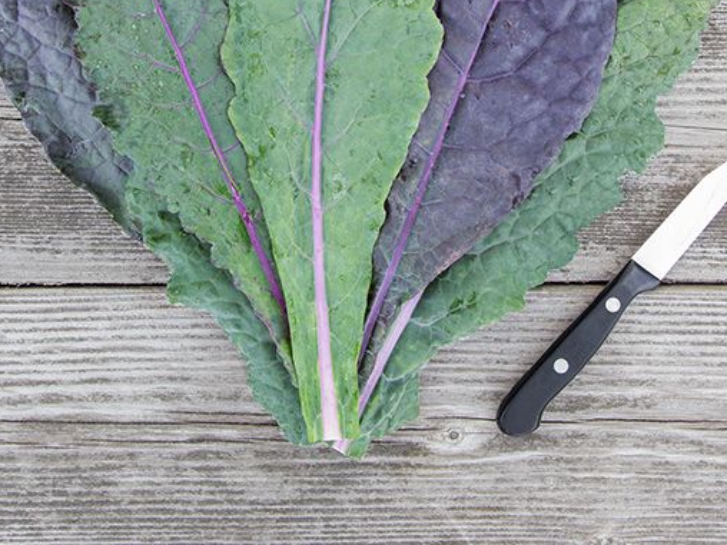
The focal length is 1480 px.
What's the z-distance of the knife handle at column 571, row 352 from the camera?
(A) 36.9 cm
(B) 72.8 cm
B
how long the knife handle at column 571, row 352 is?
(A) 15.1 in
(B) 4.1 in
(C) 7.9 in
B
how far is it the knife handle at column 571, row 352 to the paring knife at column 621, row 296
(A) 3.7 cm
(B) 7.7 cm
A
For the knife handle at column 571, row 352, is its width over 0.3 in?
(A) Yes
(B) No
A
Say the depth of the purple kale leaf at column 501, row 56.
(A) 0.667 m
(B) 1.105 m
A
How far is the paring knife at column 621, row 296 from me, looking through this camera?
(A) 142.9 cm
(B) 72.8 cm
B
